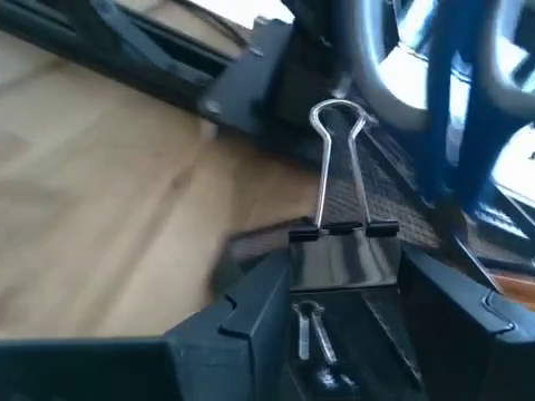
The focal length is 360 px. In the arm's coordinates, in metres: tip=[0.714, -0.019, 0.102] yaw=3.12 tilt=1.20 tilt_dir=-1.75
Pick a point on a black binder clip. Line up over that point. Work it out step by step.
Black binder clip: pixel (343, 258)
Where the gripper would land: (349, 262)
Gap right in the picture ~ -0.004 m
Gap up in the picture ~ -0.002 m
Picture right, in the arm's axes = (cos(yaw), sin(yaw)) = (cos(3.12), sin(3.12)) = (-1.000, 0.022)
Picture up, in the arm's axes = (-sin(yaw), cos(yaw)) = (-0.022, -1.000)
Move = gap right * picture right + gap up * picture up = -0.004 * (-1.000, 0.022) + (-0.002) * (-0.022, -1.000) = (0.004, 0.002) m
Goal = tip + move = (0.714, -0.019) + (0.004, 0.002) = (0.718, -0.017) m
Length of the move = sqrt(0.004**2 + 0.002**2) = 0.004 m
Lined up already (within 0.02 m)? 0.004 < 0.02, so yes
